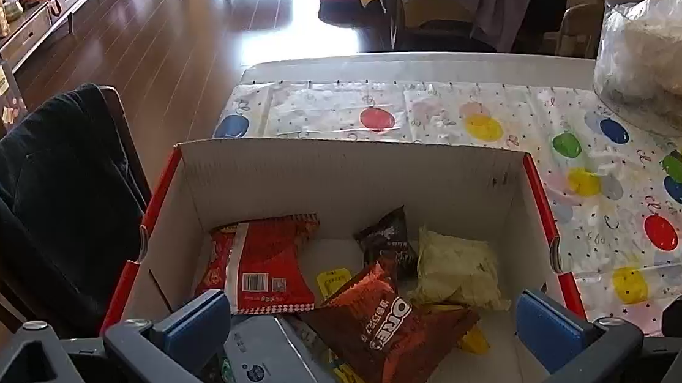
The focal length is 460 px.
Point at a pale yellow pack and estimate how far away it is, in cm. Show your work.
Location: (456, 270)
Opposite edges: (417, 265), (498, 280)
Size in pixels = sqrt((498 - 417)**2 + (280 - 265)**2) = 82 px
Actual size ~ 6.4 cm
Distance = focal length * actual size / size in pixels = 460 * 6.4 / 82 = 35.9 cm
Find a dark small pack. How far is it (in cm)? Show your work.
Location: (389, 236)
Opposite edges: (363, 255), (409, 242)
Size in pixels = sqrt((409 - 363)**2 + (255 - 242)**2) = 48 px
Actual size ~ 3.9 cm
Distance = focal length * actual size / size in pixels = 460 * 3.9 / 48 = 37.4 cm
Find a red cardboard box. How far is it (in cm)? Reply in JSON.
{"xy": [539, 199], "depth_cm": 31.3}
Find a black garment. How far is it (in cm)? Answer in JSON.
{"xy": [49, 199], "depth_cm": 46.7}
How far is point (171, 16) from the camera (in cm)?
263.1
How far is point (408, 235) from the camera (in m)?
0.405
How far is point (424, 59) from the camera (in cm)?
66.7
